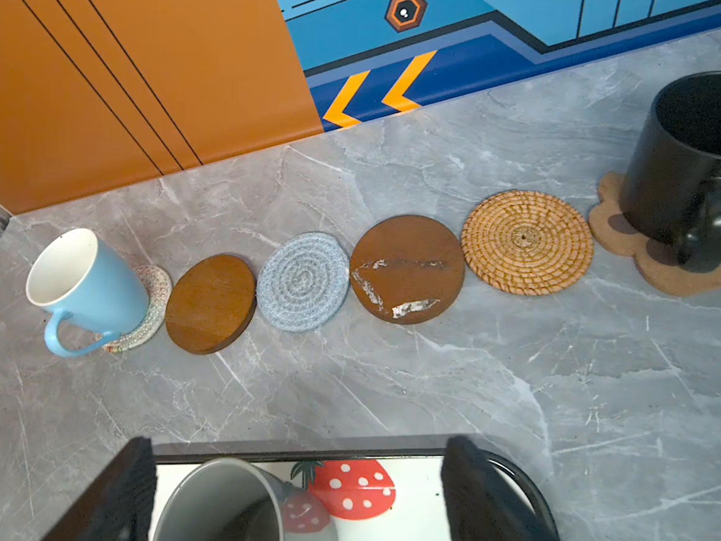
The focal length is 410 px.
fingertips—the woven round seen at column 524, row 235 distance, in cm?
35.5

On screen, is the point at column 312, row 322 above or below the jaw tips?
above

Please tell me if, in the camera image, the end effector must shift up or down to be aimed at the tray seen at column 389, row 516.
down

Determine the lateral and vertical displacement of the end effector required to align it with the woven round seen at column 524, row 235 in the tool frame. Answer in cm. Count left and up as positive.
(-20.8, -9.5)

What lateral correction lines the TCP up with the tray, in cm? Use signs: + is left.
-6.4

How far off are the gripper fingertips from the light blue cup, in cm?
36.6

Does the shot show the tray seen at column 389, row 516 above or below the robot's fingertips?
below

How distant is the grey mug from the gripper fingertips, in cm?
28.1

